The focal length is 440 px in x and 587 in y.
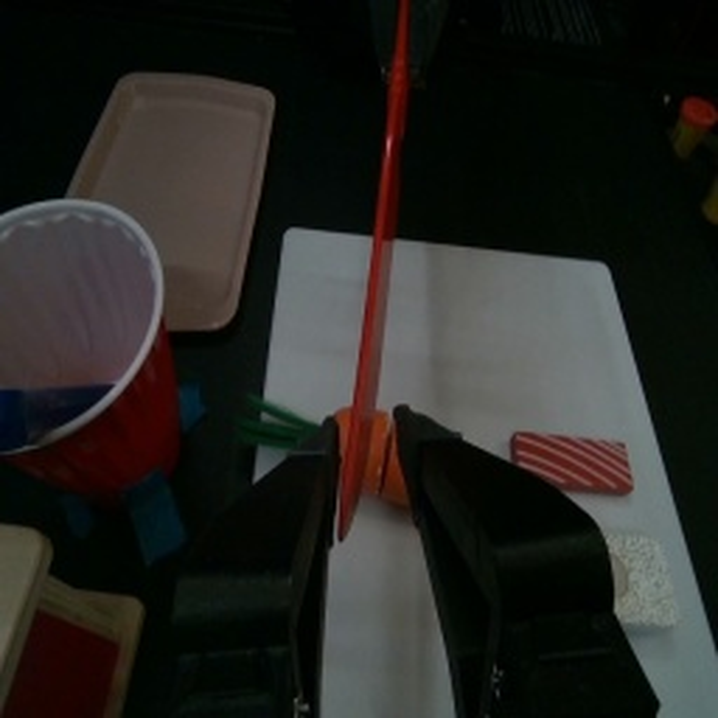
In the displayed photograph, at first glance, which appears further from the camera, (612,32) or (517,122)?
(612,32)

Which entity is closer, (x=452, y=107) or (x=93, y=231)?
(x=93, y=231)

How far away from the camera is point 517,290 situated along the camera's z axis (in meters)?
0.38

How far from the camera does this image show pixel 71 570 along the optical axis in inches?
10.11

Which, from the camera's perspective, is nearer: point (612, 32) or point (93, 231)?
point (93, 231)

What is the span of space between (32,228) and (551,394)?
0.35m

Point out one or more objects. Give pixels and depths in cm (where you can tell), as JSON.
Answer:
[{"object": "pink tray", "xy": [183, 169], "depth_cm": 40.9}, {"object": "knife", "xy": [385, 197]}]

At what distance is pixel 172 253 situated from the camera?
14.50 inches

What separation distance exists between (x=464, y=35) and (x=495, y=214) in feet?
0.79

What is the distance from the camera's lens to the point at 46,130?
42.1cm

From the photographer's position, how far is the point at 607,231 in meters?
0.42

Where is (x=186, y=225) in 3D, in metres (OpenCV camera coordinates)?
(-0.152, -0.089, 0.382)

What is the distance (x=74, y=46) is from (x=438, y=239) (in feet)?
1.42

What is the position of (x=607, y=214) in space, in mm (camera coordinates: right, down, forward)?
(246, -110, 434)

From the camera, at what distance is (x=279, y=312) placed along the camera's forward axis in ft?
1.14

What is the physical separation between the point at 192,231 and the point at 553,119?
400 mm

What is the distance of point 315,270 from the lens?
36.9 cm

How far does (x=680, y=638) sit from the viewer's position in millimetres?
269
